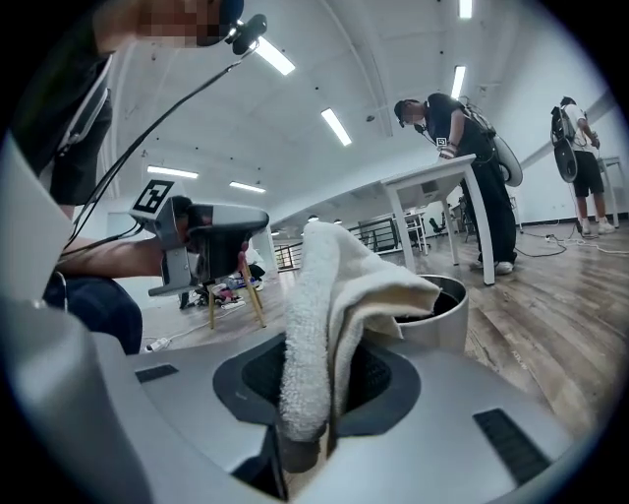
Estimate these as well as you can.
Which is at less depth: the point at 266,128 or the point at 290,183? Of the point at 266,128 and the point at 290,183, nearest the camera position is the point at 266,128.
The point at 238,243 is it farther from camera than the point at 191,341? nope
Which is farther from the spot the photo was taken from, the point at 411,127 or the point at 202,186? Ranking the point at 411,127 and the point at 202,186 by depth, the farther comes out as the point at 202,186.
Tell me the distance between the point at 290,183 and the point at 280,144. Between the point at 290,183 and the point at 280,144, the distance is 1.84m.
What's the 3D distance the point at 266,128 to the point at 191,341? The point at 266,128 and the point at 191,341 are 4.35m apart.
